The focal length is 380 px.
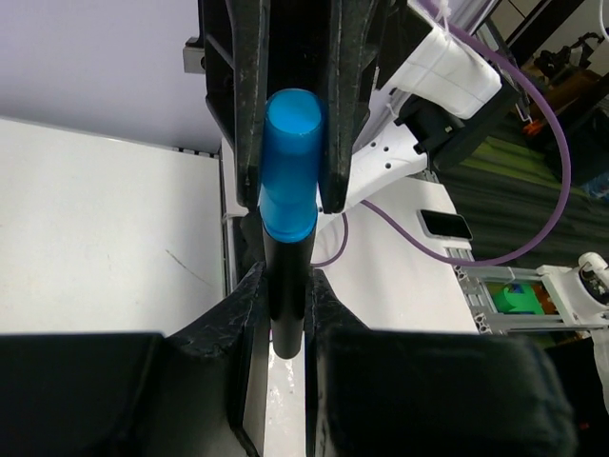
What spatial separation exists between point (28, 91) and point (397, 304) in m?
0.725

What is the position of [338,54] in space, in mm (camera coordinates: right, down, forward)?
(8, -44, 93)

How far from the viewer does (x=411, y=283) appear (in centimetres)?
75.5

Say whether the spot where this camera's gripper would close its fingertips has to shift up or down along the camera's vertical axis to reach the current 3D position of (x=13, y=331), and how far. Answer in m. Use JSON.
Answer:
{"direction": "down", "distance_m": 0.100}

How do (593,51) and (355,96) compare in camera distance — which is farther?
(593,51)

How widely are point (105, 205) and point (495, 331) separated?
0.761m

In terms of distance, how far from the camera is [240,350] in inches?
2.87

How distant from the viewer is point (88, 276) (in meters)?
0.500

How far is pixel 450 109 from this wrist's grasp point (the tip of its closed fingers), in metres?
0.313

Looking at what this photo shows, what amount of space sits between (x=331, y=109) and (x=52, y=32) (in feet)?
2.041

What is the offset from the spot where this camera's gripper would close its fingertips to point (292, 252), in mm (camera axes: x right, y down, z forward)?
(2, -10, -37)

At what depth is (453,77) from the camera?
33.8 cm

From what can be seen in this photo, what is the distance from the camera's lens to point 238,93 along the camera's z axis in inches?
3.54

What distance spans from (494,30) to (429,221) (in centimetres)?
40.5

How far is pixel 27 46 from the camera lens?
536 millimetres

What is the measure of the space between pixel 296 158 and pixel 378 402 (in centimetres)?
6.8

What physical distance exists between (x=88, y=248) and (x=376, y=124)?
56.2 cm

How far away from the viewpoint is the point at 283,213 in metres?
0.101

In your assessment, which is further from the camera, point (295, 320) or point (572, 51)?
point (572, 51)

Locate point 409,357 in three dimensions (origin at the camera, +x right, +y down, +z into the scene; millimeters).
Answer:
(9, 11, 33)

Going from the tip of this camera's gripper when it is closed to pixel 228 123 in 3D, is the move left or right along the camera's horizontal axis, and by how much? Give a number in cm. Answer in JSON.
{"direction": "left", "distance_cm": 2.1}

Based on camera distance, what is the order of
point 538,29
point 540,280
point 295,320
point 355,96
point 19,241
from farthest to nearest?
point 538,29 > point 540,280 > point 19,241 > point 295,320 > point 355,96

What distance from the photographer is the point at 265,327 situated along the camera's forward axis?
114 millimetres

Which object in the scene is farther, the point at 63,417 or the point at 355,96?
the point at 355,96

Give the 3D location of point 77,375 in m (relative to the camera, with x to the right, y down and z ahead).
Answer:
(-0.020, 0.012, 0.032)

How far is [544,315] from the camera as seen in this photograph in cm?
84.7

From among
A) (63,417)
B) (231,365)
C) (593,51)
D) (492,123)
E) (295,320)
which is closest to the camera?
(63,417)
